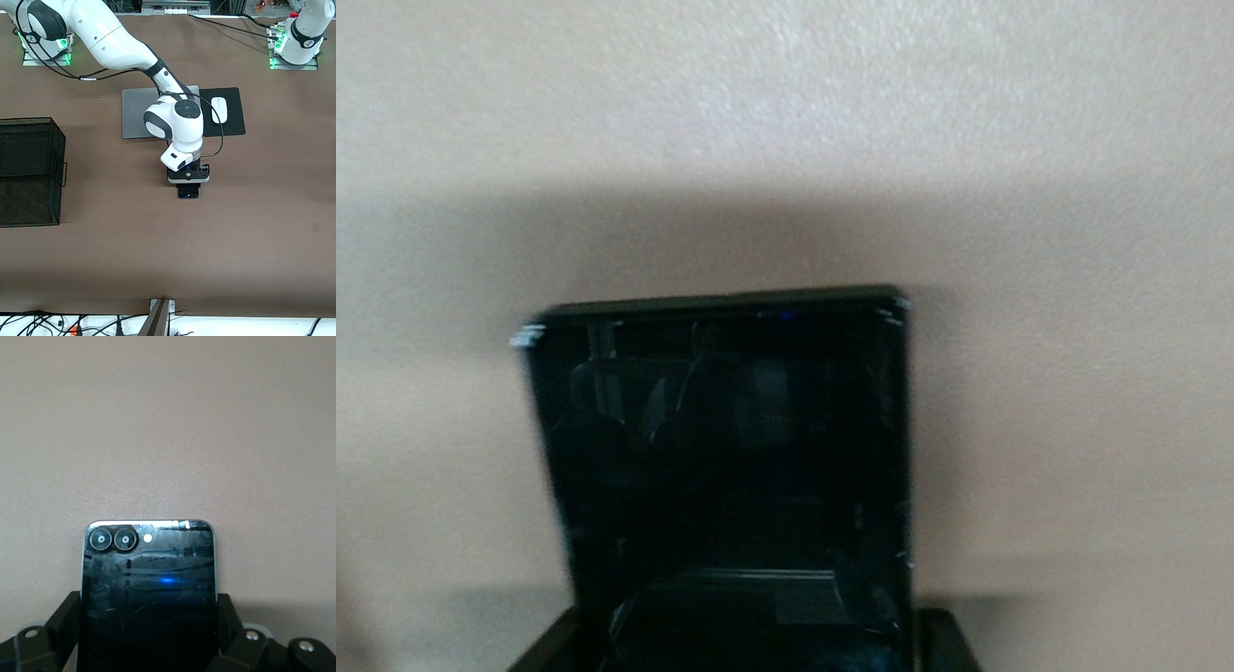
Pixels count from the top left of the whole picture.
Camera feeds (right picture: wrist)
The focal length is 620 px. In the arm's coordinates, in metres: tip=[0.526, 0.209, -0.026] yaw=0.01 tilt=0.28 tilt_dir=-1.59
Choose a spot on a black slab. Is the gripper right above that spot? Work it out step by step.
Black slab: at (730, 481)
Going straight down, the gripper lands at: (759, 627)
Gap right in the picture: about -0.001 m
Gap up in the picture: about 0.059 m
Picture right, in the arm's axes = (cos(yaw), sin(yaw)) = (cos(0.01), sin(0.01)) = (1.000, 0.010)
Picture up, in the arm's axes = (-sin(yaw), cos(yaw)) = (-0.010, 1.000)
Move = gap right * picture right + gap up * picture up = -0.001 * (1.000, 0.010) + 0.059 * (-0.010, 1.000) = (-0.002, 0.059) m
Target = tip + move = (0.526, 0.209) + (-0.002, 0.059) = (0.524, 0.268) m
Distance to move = sqrt((-0.002)^2 + 0.059^2) = 0.059 m
Lined up (within 0.02 m)? 0.059 >= 0.02, so no
